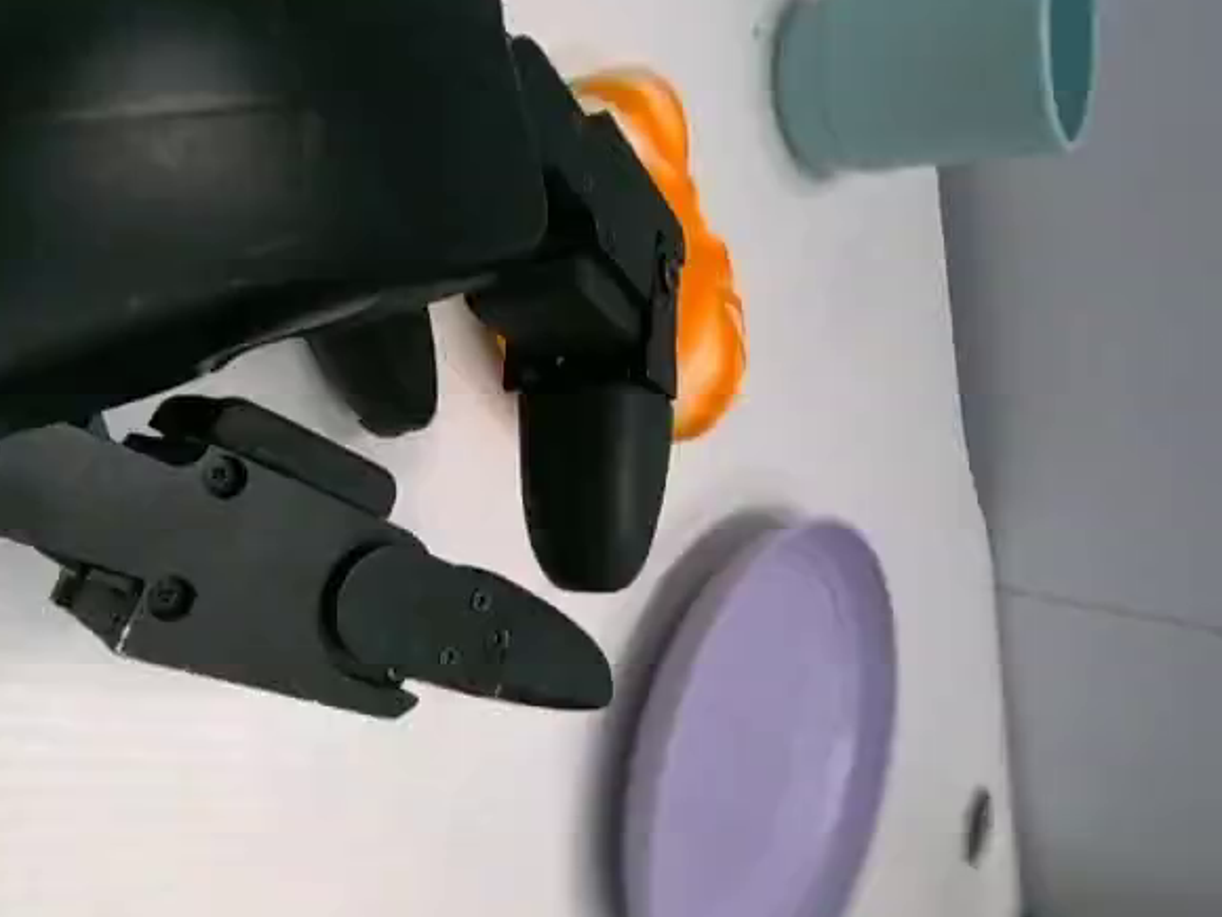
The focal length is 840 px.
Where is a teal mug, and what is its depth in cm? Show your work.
Location: (938, 57)
Edges: (770, 67), (1094, 67)
Size in pixels = 1094 - 770 = 324 px
Actual size ≈ 11.2 cm
Depth = focal length * actual size / size in pixels = 840 * 11.2 / 324 = 29.0 cm
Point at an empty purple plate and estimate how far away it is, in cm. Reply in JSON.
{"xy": [759, 757], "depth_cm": 34.1}
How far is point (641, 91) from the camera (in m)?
0.22
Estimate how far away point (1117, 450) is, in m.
0.47
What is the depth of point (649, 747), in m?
0.26
